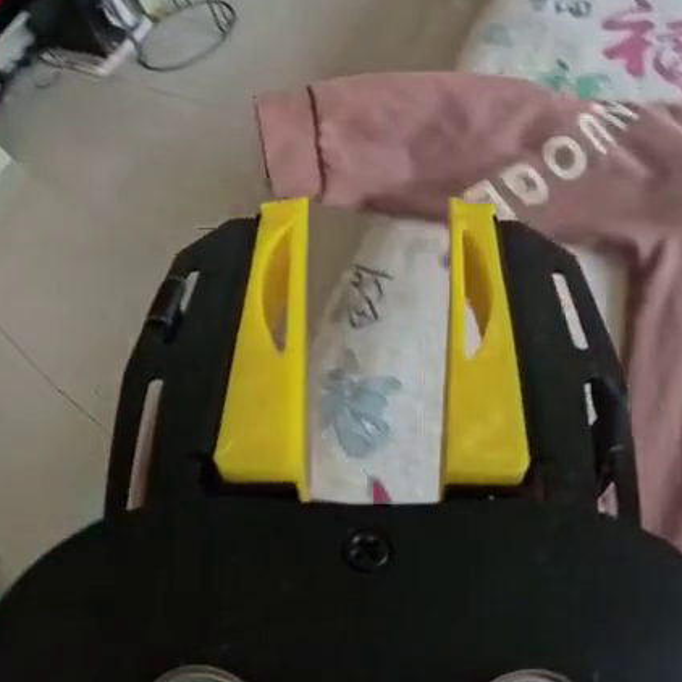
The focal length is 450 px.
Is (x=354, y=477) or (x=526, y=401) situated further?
(x=354, y=477)

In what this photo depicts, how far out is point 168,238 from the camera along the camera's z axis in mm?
1197

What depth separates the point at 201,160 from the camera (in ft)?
4.070

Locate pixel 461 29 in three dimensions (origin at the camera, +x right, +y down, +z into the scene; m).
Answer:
(0.387, -0.974, 1.174)

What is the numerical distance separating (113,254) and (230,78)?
0.693 metres

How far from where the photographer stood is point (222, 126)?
4.128 ft

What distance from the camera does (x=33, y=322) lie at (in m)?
1.232

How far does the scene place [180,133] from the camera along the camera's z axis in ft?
4.218

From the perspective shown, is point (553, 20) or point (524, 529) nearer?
point (524, 529)

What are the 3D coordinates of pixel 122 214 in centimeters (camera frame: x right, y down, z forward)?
(-67.0, -34.3, 125.5)

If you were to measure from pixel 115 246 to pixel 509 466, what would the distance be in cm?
137.4

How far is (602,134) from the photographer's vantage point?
0.452m

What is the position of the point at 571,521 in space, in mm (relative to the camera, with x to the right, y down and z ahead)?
(30, 26, 57)

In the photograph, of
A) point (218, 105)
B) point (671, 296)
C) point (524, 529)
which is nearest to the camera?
point (524, 529)

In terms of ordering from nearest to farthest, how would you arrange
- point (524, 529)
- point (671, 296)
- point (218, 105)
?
point (524, 529)
point (671, 296)
point (218, 105)

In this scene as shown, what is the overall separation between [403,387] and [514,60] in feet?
1.603

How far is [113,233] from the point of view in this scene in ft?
4.071

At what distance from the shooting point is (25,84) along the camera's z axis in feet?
5.116

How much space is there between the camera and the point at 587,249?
43.3cm

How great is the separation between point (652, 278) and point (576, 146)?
18.3cm

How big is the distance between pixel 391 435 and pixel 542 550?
0.388 metres

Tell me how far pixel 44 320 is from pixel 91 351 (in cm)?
22.5

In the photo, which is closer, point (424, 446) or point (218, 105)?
point (424, 446)
